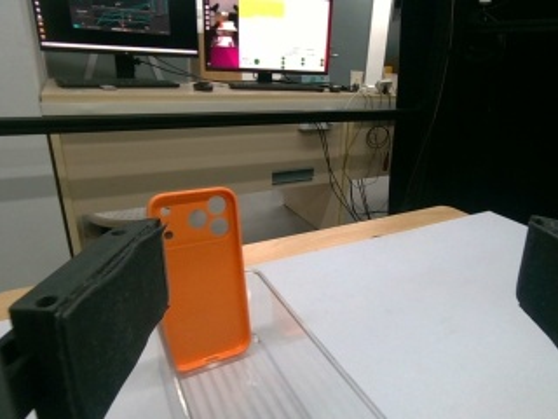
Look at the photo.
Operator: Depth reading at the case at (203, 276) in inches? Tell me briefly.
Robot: 13.1 inches from the camera.
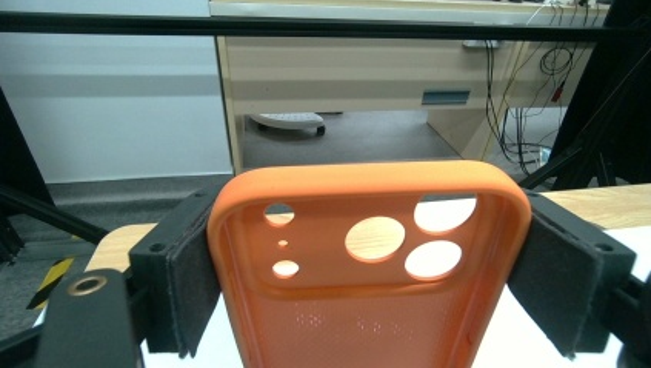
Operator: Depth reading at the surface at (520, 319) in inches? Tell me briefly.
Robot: 10.6 inches from the camera.
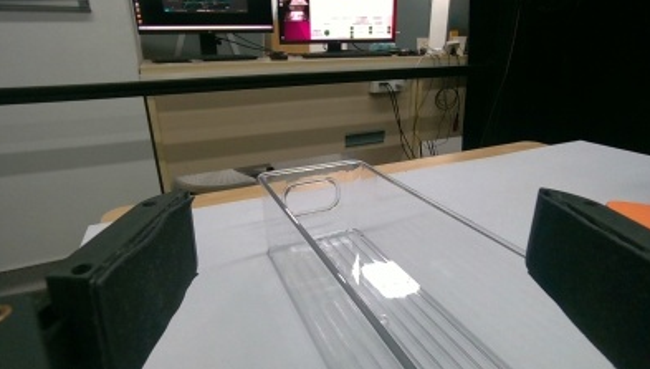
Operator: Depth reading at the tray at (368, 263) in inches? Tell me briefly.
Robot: 12.0 inches from the camera.
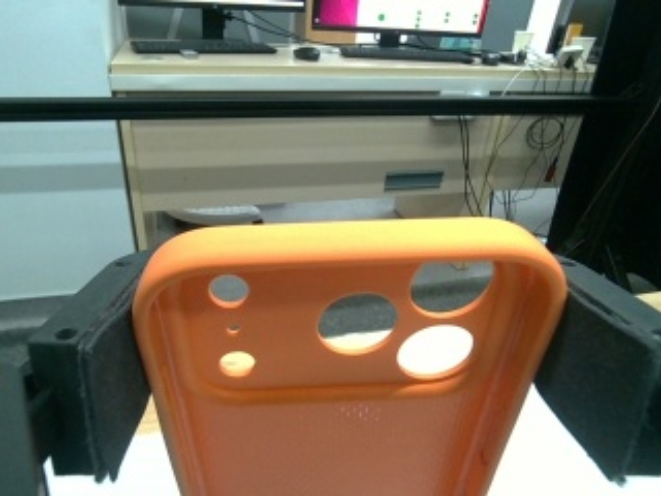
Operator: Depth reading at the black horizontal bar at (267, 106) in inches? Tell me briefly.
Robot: 37.2 inches from the camera.
